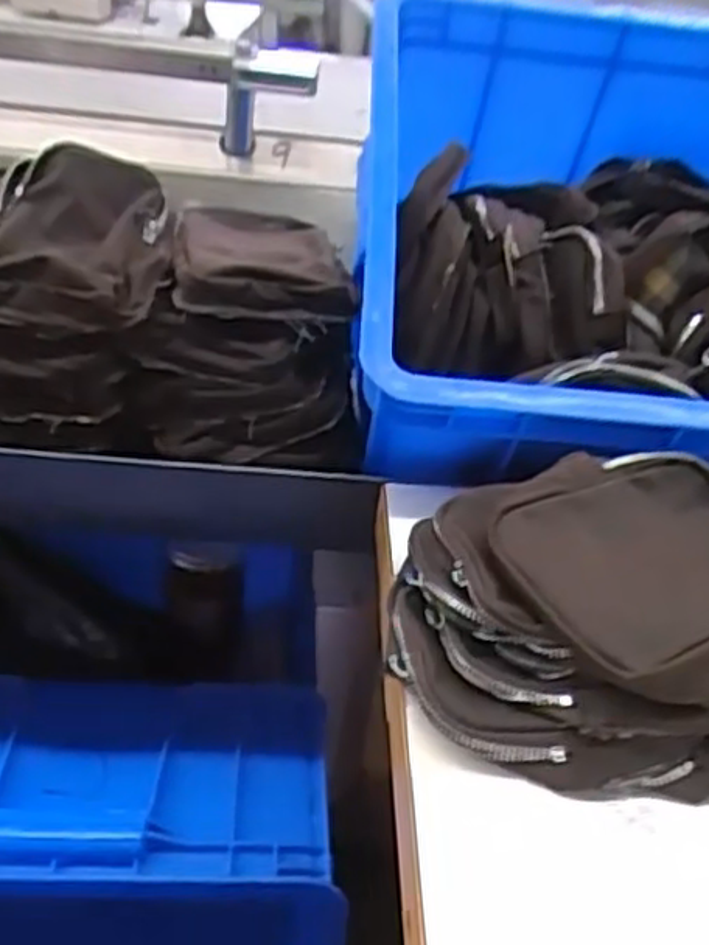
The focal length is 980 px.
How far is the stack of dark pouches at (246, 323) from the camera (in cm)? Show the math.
Edge pixels: (246, 210), (246, 464)
Actual size ≈ 16.1 cm
Size in pixels = 464 - 210 = 254 px
Depth = focal length · actual size / size in pixels = 980 · 16.1 / 254 = 62.1 cm
